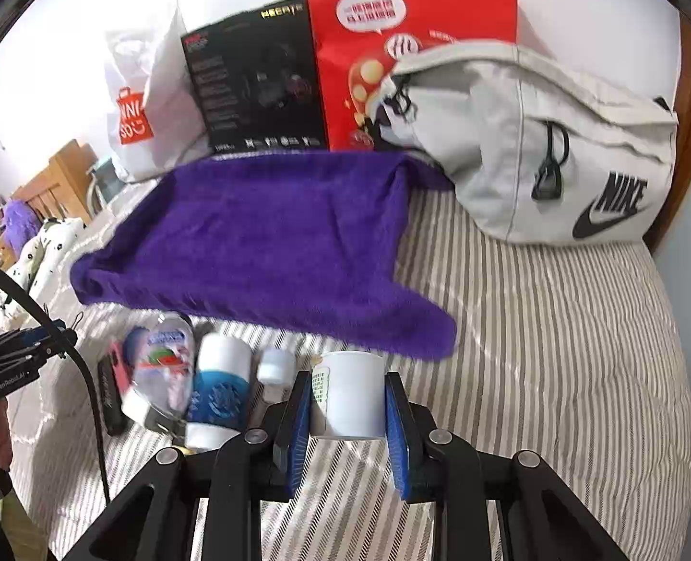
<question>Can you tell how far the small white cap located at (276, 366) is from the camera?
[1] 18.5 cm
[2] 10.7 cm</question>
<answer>1</answer>
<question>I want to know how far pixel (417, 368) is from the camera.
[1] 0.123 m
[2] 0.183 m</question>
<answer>2</answer>
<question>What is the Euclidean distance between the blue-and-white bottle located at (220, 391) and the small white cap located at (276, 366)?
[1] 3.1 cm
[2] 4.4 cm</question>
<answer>2</answer>
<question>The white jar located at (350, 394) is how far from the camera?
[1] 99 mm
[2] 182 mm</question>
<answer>1</answer>
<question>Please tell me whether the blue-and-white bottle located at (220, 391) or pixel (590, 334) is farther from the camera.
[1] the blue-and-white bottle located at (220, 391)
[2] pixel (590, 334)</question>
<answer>2</answer>
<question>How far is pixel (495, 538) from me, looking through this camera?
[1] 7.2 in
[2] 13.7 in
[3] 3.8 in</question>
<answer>3</answer>
